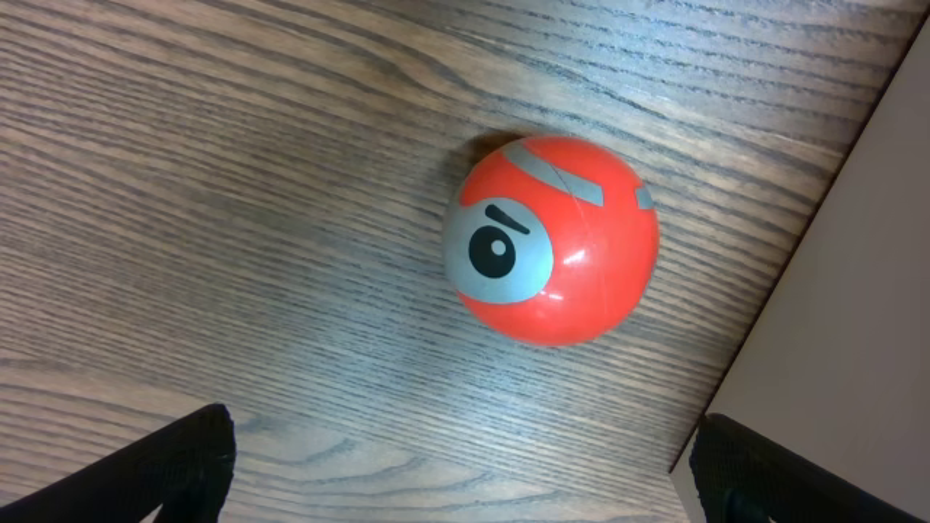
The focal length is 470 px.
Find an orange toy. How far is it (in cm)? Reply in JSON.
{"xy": [550, 231], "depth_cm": 10.7}
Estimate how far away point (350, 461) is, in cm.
20.5
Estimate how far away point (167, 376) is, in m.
0.19
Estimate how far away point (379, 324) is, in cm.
18.0
